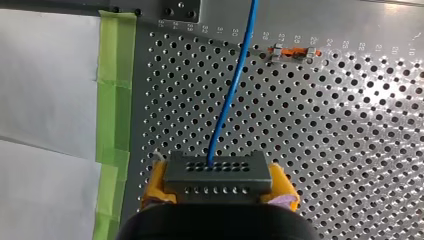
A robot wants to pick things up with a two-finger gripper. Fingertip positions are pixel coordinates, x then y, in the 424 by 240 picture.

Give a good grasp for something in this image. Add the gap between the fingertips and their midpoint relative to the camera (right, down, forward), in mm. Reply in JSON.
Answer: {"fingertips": [[285, 70], [289, 32]], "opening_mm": 32, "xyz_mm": [65, -66, 262]}

